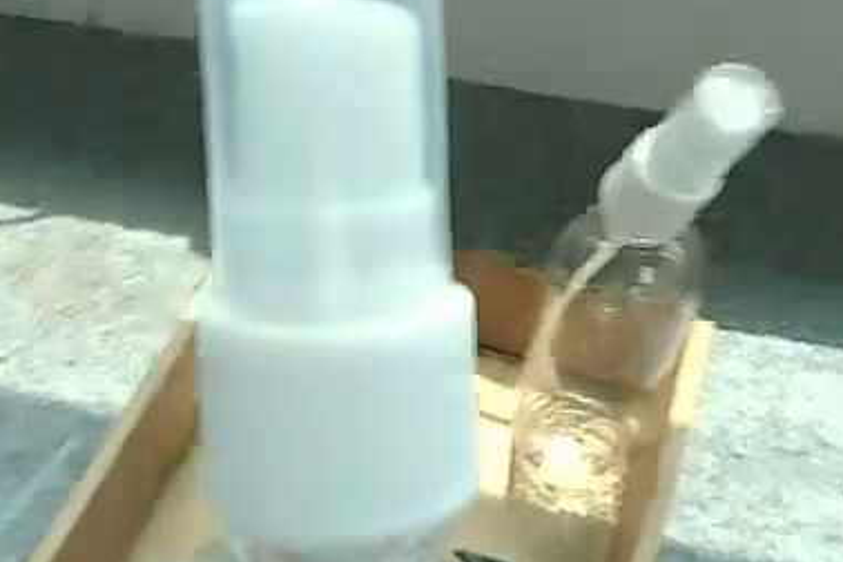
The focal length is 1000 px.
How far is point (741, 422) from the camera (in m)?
0.333
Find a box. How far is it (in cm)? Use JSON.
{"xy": [137, 516], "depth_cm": 30.4}
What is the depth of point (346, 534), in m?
0.091
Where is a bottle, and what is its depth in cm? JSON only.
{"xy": [621, 302], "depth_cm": 26.2}
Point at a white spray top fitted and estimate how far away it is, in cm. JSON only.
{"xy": [333, 315], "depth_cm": 8.4}
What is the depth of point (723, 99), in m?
0.209
